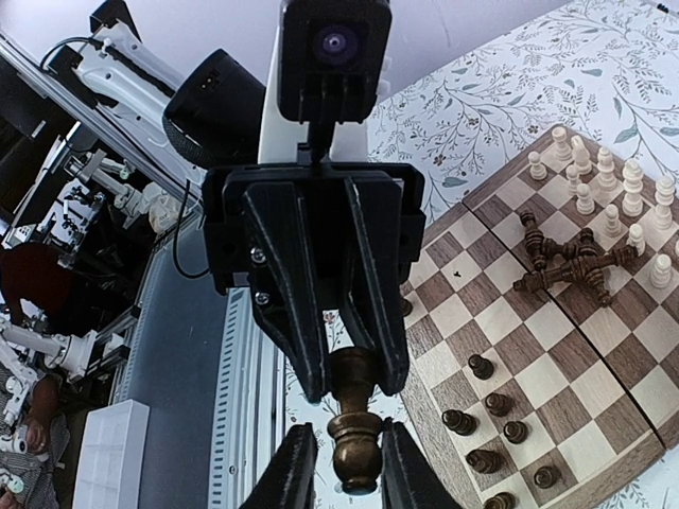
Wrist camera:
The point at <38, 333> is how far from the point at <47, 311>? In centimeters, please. 185.7 cm
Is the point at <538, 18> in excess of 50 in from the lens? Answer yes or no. no
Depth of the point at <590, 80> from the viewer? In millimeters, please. 347 mm
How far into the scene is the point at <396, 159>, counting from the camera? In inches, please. 19.4 in
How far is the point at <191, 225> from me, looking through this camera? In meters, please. 0.864 m
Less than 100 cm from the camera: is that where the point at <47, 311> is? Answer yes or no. no
